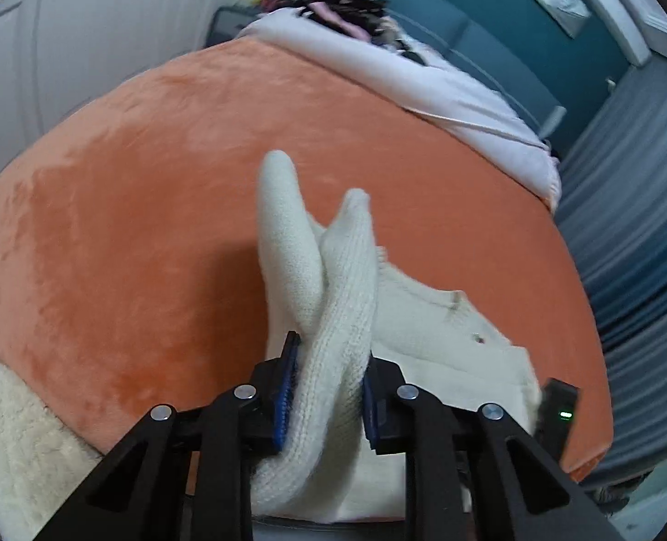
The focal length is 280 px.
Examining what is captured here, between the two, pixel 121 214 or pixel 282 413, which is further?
pixel 121 214

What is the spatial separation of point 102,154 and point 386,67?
0.878 meters

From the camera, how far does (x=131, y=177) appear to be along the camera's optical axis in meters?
0.250

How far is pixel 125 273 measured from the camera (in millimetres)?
203

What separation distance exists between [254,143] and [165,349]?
1.042ft

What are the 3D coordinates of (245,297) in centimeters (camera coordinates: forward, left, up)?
(25.2, 8.2, -2.5)

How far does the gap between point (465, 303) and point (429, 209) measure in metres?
0.214

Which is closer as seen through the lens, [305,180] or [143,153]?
[143,153]

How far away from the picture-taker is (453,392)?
280 mm

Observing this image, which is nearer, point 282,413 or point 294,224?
point 282,413

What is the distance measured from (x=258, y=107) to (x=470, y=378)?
21.69 inches

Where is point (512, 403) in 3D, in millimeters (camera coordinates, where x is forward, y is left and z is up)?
(310, -258, -193)

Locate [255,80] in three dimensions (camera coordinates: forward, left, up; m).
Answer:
(0.502, 0.172, 0.423)

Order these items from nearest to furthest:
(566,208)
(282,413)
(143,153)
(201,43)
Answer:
(282,413) < (143,153) < (201,43) < (566,208)

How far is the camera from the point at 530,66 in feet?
3.860

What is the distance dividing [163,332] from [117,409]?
0.262 feet

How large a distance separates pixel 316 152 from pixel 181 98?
26.4 centimetres

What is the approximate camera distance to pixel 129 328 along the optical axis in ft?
0.601

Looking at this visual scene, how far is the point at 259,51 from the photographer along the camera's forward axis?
2.045 feet

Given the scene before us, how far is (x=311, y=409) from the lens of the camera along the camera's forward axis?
7.7cm

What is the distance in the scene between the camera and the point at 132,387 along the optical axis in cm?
16.2

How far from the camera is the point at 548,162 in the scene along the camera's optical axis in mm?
1200

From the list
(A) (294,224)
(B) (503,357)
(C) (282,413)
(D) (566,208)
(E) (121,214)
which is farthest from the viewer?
(D) (566,208)
